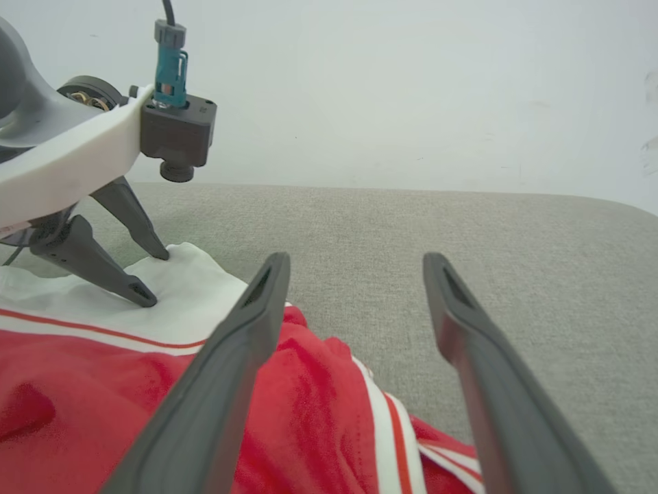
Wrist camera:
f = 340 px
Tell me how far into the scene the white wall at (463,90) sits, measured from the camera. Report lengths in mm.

471 millimeters

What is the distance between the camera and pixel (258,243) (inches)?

11.4 inches

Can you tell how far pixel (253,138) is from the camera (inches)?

21.5 inches

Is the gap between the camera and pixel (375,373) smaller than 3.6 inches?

no

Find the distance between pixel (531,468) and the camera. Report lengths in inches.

2.0 inches

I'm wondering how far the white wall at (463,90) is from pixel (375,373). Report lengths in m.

0.448 meters

